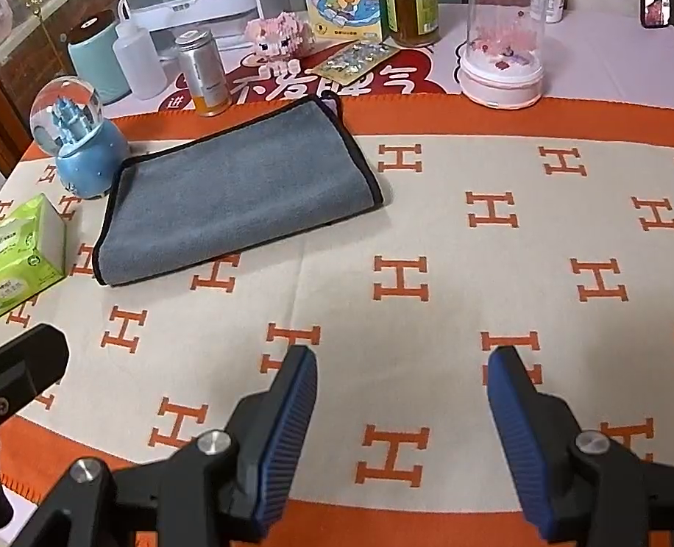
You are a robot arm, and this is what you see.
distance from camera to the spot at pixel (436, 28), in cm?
Around 56.6 cm.

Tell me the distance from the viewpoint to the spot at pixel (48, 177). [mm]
That's 570 mm.

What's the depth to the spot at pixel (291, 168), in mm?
460 mm or so.

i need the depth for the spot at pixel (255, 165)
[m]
Close to 0.474 m.

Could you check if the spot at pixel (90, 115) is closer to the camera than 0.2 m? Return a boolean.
False

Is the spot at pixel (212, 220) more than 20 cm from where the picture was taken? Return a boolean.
True

